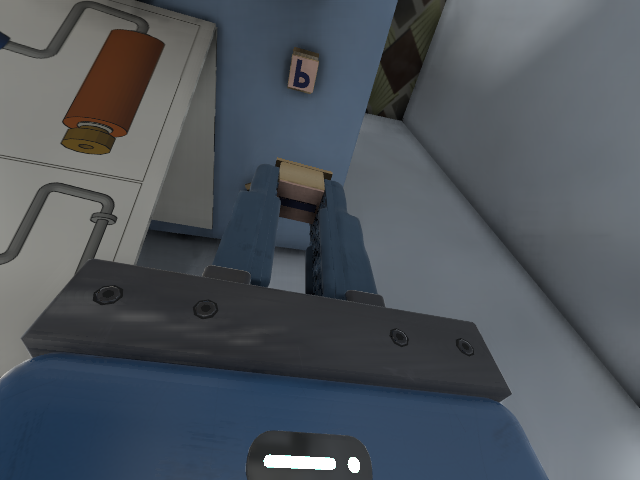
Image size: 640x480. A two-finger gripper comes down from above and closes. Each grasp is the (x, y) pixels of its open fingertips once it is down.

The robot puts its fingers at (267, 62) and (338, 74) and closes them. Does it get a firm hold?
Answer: Yes

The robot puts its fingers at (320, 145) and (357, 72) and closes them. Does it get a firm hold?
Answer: No

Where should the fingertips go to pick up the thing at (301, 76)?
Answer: [[276, 63], [328, 76]]

